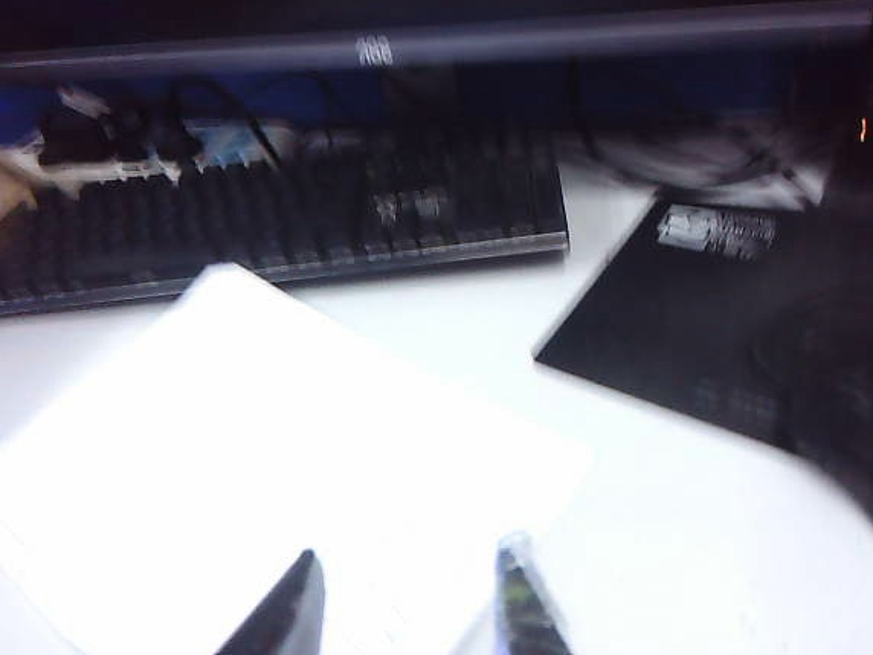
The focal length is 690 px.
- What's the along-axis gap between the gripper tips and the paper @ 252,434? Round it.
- Looks like 22 cm.
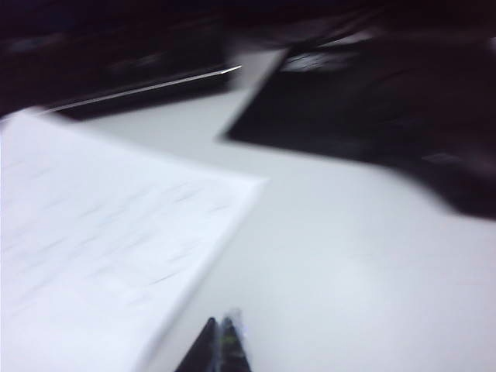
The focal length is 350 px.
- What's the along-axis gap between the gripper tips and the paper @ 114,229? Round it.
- Looks like 15 cm.
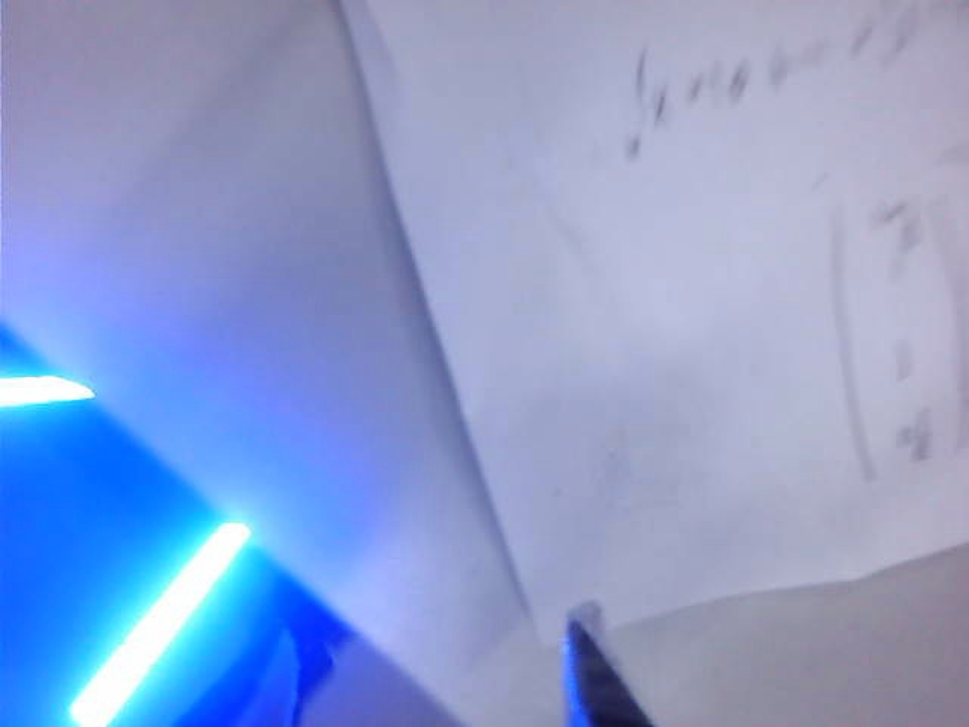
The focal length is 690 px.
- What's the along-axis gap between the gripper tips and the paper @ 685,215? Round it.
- Looks like 6 cm.
